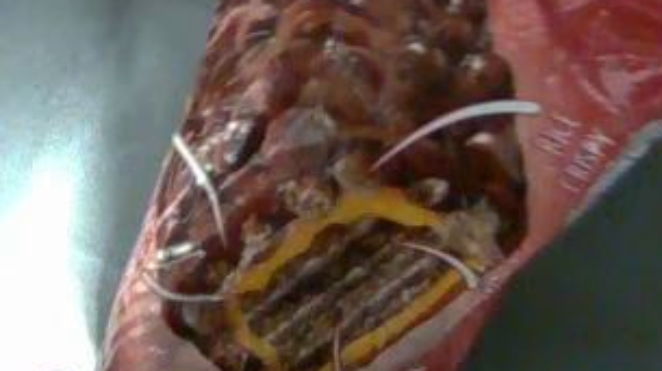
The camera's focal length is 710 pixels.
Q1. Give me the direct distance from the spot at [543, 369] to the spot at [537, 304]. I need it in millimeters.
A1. 10 mm

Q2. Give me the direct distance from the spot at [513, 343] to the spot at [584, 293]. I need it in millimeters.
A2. 12 mm

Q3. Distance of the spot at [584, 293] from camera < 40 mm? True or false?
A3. false

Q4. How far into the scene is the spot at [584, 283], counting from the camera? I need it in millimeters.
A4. 101 mm

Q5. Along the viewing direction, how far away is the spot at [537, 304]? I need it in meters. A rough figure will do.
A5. 0.10 m

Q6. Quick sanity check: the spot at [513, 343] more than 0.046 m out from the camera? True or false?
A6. true

